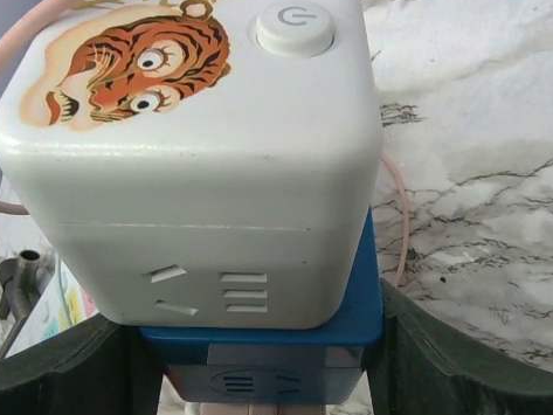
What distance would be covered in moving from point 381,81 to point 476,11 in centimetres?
6.4

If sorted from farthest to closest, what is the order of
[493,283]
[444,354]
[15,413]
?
[493,283] > [444,354] > [15,413]

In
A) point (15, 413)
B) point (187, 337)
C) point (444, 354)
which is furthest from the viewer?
point (187, 337)

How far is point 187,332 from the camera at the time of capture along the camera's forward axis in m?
0.108

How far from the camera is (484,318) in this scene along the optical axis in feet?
0.730

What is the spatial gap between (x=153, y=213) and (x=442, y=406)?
5.7 centimetres

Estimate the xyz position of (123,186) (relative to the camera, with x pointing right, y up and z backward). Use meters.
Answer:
(-0.023, 0.003, -0.069)

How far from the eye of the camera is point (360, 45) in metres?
0.081

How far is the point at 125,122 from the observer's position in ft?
0.225

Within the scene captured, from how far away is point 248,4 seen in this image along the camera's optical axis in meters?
0.088

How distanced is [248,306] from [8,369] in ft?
0.147

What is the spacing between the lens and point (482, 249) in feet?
0.757

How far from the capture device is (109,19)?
8.4 centimetres

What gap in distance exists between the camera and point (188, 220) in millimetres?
75

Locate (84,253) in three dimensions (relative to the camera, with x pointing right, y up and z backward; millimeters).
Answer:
(-34, -8, -82)

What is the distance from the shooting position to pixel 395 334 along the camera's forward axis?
4.07 inches

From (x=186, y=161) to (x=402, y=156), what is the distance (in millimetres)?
222

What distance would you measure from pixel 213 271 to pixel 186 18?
0.153 ft

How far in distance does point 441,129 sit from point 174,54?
21.2 centimetres

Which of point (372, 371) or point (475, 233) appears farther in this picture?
point (475, 233)

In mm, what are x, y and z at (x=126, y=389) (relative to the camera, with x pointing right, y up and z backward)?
(-34, -41, -102)

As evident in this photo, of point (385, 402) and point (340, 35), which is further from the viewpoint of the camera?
point (385, 402)

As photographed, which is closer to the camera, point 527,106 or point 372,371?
point 372,371
